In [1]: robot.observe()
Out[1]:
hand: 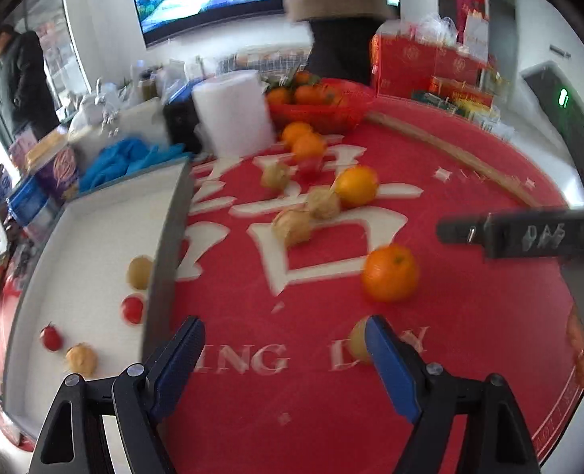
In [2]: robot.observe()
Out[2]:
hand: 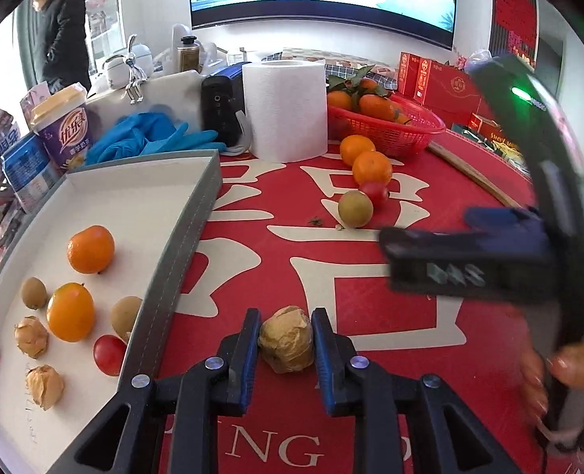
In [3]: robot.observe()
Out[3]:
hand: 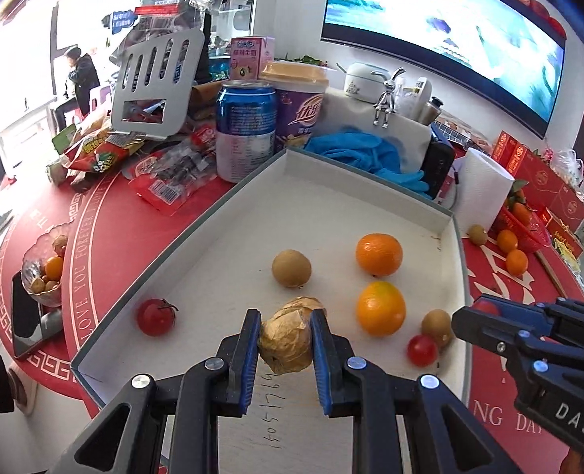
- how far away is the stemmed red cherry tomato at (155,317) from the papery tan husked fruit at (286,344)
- About 82 millimetres.
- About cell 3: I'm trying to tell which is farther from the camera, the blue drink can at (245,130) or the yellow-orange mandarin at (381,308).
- The blue drink can.
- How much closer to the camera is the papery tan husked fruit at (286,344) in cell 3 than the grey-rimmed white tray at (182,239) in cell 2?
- 40 millimetres.
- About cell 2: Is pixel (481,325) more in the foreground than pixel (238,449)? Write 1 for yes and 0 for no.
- 0
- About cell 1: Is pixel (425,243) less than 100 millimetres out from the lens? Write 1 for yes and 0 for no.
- 0
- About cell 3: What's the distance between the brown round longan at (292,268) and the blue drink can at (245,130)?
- About 144 millimetres.
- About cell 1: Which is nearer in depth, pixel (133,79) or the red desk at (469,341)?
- The red desk at (469,341).
